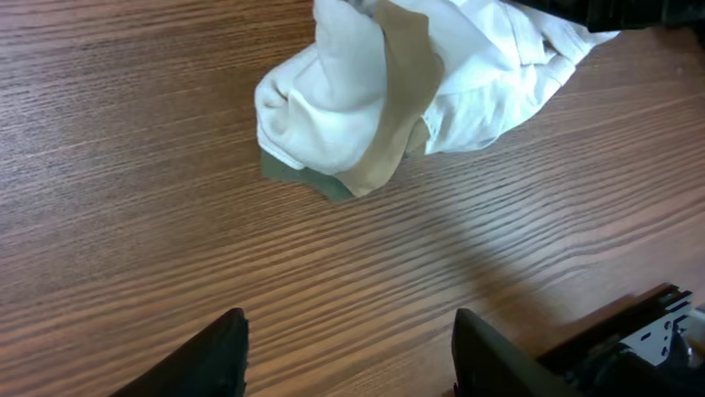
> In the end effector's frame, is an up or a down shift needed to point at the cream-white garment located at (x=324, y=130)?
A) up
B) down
A
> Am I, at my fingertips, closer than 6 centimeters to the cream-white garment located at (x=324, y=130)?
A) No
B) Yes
A
